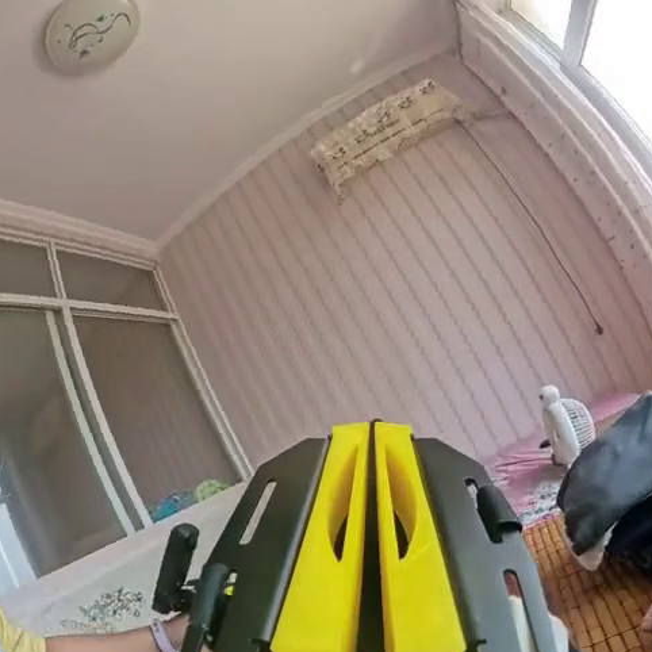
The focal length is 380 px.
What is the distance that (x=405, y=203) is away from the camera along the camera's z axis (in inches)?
89.99

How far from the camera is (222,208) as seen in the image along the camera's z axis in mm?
2789

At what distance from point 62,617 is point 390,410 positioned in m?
1.962

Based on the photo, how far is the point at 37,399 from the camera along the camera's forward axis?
163.8cm

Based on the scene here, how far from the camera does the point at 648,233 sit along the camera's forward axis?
1.366m

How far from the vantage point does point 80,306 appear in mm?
2102

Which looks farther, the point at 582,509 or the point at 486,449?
the point at 486,449

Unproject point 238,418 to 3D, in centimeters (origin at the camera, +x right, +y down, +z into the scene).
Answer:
(-62.1, 62.4, 256.8)

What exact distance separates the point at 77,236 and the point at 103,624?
228.1cm

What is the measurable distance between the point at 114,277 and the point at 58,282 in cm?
50.4

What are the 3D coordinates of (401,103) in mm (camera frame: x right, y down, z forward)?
(413, -1384, 2155)

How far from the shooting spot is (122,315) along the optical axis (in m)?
2.402

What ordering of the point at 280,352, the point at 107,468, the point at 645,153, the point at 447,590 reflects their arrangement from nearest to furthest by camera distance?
the point at 447,590 < the point at 645,153 < the point at 107,468 < the point at 280,352

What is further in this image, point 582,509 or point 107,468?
point 107,468

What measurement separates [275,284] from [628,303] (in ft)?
7.134

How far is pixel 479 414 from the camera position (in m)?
2.006

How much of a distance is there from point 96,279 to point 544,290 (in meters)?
2.796

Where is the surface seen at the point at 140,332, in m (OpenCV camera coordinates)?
(-1.286, -0.009, 2.503)

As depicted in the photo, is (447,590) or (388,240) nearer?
(447,590)

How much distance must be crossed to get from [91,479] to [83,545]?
348 millimetres

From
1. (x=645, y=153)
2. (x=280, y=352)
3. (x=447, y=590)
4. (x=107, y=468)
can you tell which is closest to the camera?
(x=447, y=590)

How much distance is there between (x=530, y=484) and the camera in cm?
118.9

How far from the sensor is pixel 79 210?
2237 mm
